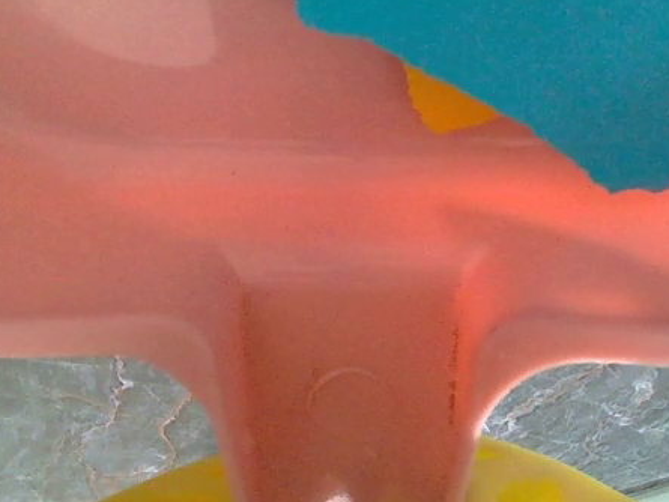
How far does the pan at (x=96, y=133) lie from the point of view of this shot?
A) 5.8 inches
B) 2.9 inches
C) 11.5 inches
D) 1.4 inches
B
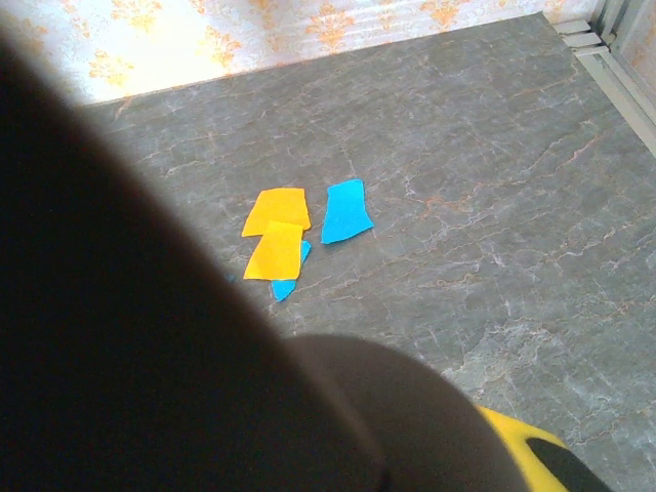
How far does the orange scrap at (x=275, y=234) lie from the point of view of this shot?
A) 3.3 inches
B) 7.0 inches
C) 14.8 inches
C
